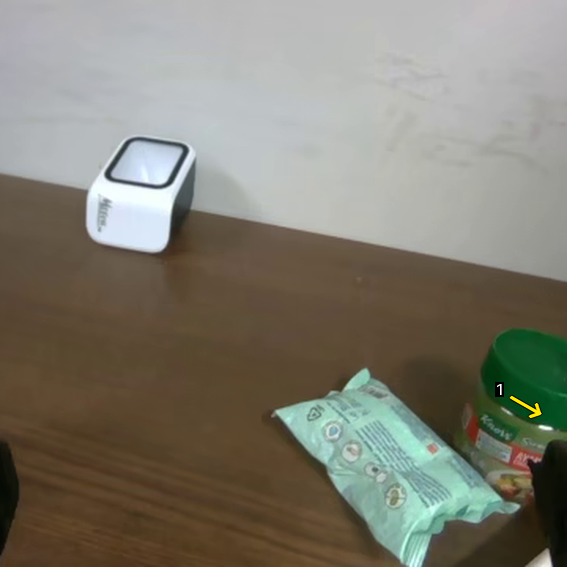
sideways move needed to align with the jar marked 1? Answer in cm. right by 14.4
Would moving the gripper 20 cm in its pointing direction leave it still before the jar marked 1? no
